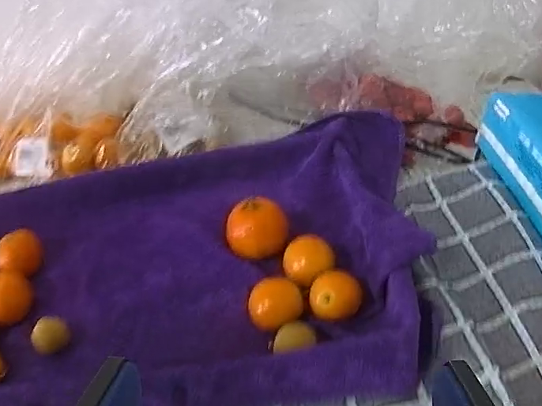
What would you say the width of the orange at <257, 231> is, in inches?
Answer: 1.7
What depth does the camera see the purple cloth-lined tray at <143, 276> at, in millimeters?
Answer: 349
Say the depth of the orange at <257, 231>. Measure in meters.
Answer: 0.334
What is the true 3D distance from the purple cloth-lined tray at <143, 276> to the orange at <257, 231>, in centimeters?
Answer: 9.3
